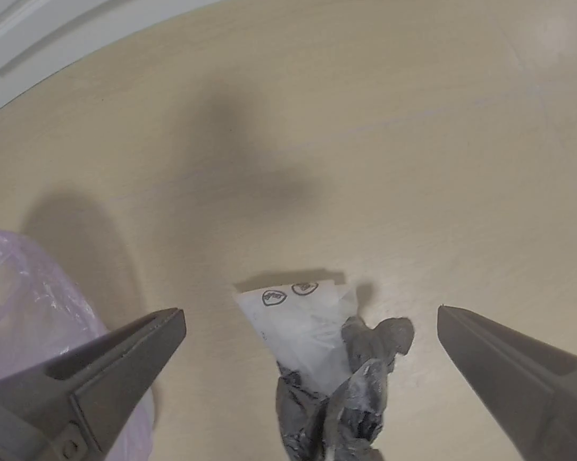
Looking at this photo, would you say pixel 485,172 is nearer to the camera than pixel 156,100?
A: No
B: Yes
B
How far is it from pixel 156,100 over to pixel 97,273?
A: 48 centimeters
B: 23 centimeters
B
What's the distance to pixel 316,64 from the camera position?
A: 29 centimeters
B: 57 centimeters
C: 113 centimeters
A
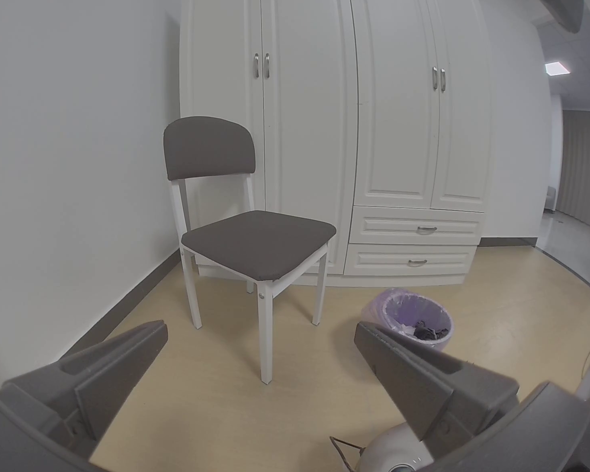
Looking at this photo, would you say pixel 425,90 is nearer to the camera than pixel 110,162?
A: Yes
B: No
B
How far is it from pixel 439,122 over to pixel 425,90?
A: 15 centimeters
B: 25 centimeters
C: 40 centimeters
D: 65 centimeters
A
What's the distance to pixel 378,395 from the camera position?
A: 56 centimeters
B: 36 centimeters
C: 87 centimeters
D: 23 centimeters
A
